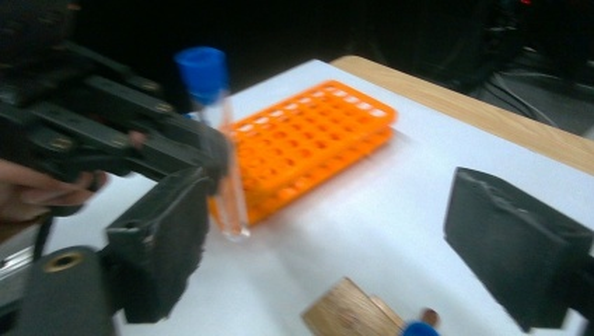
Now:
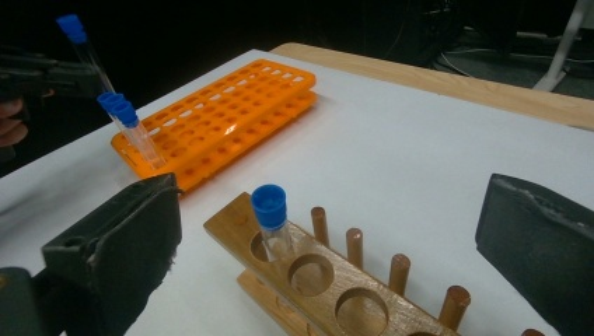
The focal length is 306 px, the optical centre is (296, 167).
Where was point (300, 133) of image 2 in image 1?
[372, 173]
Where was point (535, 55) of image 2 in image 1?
out of view
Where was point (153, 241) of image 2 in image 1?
on the gripper
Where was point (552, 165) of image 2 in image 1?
out of view
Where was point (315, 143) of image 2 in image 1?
[390, 189]
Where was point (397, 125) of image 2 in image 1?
hidden
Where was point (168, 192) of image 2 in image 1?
on the gripper
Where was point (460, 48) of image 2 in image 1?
[517, 70]
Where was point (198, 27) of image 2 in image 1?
[252, 20]
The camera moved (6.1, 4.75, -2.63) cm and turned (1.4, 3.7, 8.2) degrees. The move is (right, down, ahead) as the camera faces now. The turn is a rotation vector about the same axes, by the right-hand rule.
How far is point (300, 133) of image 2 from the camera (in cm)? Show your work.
Match in image 1: (372, 173)
Lens distortion: small
Corrected for the turn = (372, 173) rotated by (-1.4, -3.7, -8.2) degrees = (352, 171)
Disparity in x = 352 - 300 = 52 px
Pixels from centre = 352 - 296 = 56 px
Depth = (focal length * move right - pixels from centre * move ahead) / disparity = (306 * 6.1 - 56 * (-2.63)) / 52 = (1866.6 - (-147.28)) / 52 = 2013.88 / 52 = 38.7 cm
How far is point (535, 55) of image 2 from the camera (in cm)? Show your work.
Match in image 1: out of view, so can't triangulate
Depth by eye ≈ 163.1 cm
